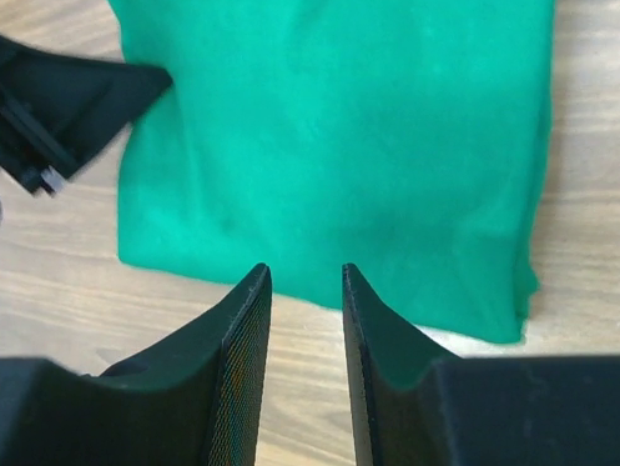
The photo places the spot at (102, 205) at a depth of 14 inches.
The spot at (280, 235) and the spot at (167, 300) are 5 inches apart.
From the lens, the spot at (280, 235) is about 10 inches away.
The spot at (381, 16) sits 8 inches from the camera.
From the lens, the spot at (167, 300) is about 14 inches away.
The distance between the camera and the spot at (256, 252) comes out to 11 inches.
